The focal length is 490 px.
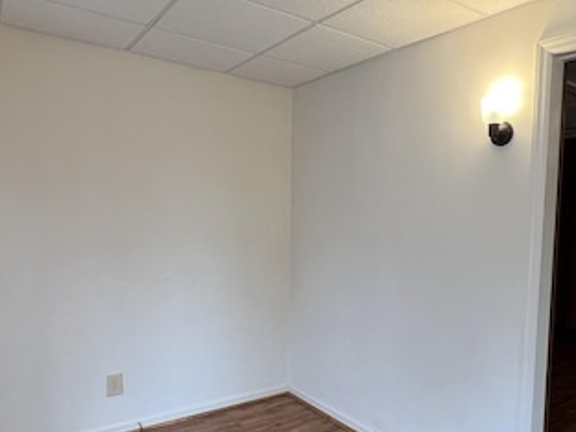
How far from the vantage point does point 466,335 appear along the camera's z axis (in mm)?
2464

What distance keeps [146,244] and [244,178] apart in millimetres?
861

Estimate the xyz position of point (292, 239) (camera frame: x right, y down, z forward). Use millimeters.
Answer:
(66, 201, 3967)

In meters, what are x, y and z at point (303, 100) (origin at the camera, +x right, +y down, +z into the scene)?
(0.15, -0.86, 3.85)

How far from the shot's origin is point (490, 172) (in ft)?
7.75

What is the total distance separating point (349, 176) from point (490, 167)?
1140 mm

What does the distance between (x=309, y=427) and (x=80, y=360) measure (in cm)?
154

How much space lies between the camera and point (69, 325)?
317cm

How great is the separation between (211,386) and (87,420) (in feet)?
2.72

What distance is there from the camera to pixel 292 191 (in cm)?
397

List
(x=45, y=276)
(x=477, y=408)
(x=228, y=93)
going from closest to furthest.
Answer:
(x=477, y=408) < (x=45, y=276) < (x=228, y=93)

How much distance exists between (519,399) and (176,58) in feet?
9.48

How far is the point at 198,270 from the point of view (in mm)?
3614

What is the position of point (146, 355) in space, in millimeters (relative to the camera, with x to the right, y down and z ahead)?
(-924, 958, 3415)

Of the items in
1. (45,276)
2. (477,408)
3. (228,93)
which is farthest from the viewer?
(228,93)

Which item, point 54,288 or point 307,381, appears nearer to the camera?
point 54,288

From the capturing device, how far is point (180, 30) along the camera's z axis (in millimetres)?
2902

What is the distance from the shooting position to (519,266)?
2178 mm

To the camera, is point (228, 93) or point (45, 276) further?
point (228, 93)

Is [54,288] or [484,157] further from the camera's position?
[54,288]

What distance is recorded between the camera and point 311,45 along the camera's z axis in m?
2.99

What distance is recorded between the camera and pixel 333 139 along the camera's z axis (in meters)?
3.52

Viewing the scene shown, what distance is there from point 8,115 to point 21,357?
138 centimetres
